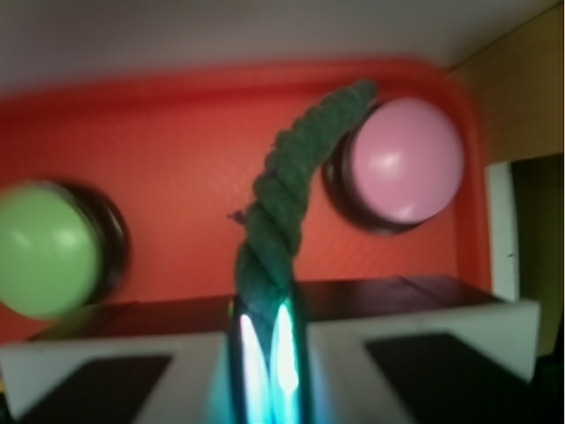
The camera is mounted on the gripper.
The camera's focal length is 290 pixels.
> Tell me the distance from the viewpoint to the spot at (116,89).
Estimated at 19.0 cm.
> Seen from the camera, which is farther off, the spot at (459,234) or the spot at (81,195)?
I'd go with the spot at (459,234).
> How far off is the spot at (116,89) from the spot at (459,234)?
Straight line: 27.0 cm.
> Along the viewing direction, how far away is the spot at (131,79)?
Around 18.9 cm.
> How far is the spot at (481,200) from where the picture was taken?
About 20.1 cm.
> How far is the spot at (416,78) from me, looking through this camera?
Somewhere near 19.4 cm.
